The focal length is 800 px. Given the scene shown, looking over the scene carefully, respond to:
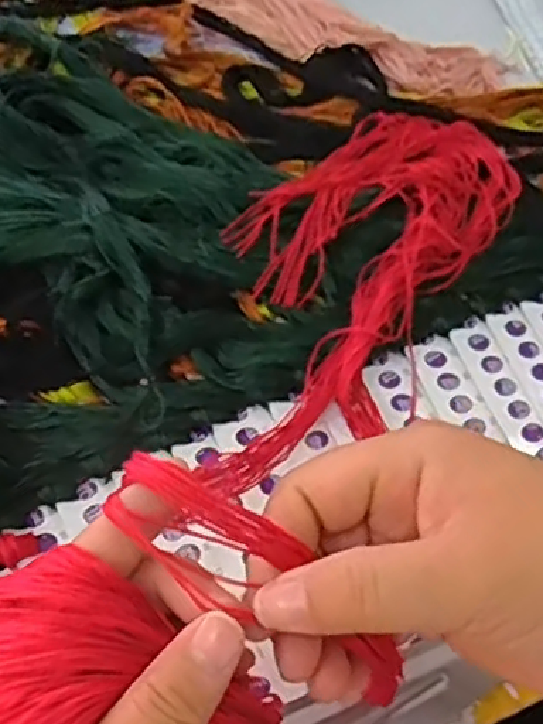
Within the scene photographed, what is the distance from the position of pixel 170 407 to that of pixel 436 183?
0.581 ft

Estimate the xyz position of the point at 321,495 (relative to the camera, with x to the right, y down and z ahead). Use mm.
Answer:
(14, 39, 226)

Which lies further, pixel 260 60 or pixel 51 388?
pixel 260 60

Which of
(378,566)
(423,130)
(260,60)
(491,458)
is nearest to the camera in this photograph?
(378,566)

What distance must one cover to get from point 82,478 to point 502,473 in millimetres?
214

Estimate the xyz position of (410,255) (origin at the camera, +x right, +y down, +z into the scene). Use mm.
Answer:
(67, -50, 413)

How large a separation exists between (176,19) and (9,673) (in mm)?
414

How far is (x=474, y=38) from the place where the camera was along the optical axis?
55.8 centimetres

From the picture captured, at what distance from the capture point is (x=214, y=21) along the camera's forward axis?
0.503 metres

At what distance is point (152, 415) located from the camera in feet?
1.235

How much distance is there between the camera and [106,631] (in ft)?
0.660

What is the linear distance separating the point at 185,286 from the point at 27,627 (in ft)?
0.762

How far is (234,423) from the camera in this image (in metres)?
0.389

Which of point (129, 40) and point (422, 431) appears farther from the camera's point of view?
point (129, 40)

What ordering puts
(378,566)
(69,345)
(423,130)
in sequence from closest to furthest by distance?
(378,566) → (69,345) → (423,130)

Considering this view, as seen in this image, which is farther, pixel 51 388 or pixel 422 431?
pixel 51 388

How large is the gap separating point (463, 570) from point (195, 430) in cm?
20.9

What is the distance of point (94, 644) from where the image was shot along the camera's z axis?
0.647 feet

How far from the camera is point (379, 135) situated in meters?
0.451

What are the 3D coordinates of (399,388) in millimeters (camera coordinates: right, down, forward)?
(63, 15, 408)

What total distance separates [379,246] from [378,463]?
0.219 meters

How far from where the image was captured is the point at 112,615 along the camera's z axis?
0.204 m

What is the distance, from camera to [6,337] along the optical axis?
15.07 inches
